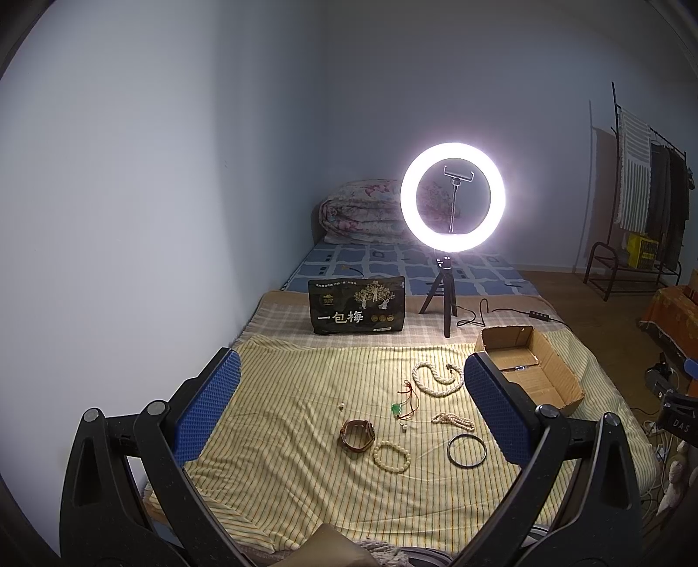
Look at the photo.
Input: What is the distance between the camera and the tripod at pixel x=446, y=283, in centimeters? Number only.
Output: 66.2
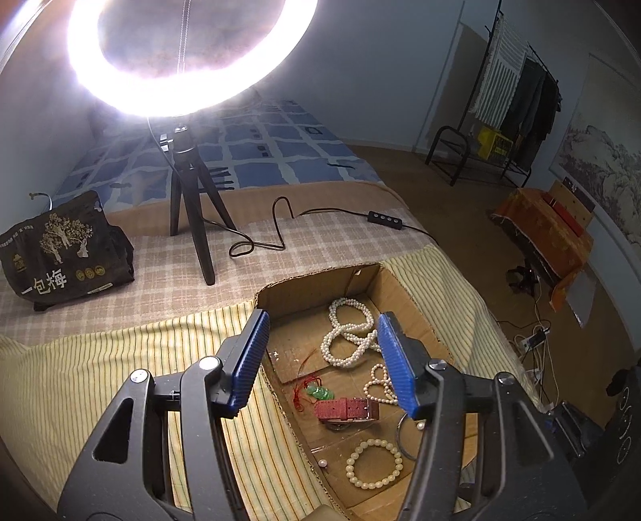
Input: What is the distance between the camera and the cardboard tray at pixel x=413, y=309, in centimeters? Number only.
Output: 26.9
